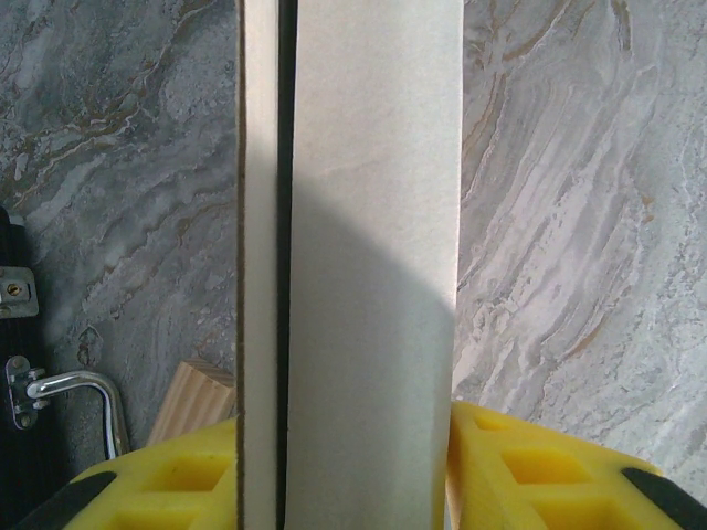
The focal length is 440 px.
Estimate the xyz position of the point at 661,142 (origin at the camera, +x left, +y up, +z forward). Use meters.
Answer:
(-0.127, 0.052, 0.180)

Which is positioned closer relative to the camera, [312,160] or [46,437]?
[312,160]

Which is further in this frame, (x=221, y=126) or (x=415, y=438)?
(x=221, y=126)

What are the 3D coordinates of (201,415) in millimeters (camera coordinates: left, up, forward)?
(75, -72, 206)

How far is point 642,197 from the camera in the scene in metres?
0.181

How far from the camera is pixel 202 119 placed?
0.227 meters

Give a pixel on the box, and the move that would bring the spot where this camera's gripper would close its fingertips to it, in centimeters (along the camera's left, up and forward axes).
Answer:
(376, 221), offset (-0.1, 4.2, -2.2)

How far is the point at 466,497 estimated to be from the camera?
75mm

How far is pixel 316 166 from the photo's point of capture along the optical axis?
7.0 centimetres

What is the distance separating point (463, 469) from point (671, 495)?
3.0 centimetres

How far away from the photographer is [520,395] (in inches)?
7.45

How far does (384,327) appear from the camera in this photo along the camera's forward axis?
71 millimetres

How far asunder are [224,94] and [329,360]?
197 mm

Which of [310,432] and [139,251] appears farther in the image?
[139,251]

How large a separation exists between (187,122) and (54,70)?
0.095 meters

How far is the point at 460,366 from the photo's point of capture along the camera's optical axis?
0.640 ft

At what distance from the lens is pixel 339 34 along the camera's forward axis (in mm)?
70

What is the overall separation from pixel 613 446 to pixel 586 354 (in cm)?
4.0
